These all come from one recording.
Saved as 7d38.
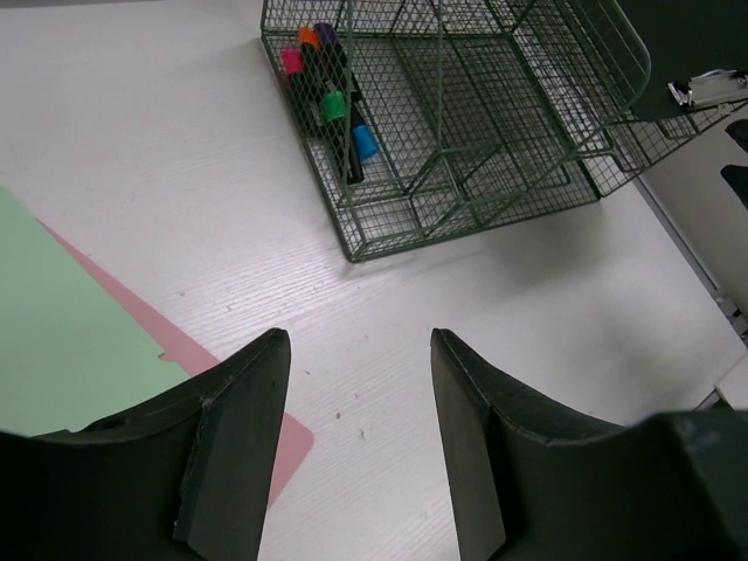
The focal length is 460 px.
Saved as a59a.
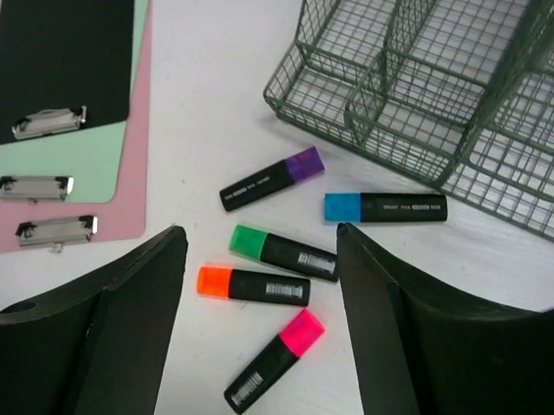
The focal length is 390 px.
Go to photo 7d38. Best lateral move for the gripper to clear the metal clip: left.
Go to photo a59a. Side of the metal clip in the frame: left.
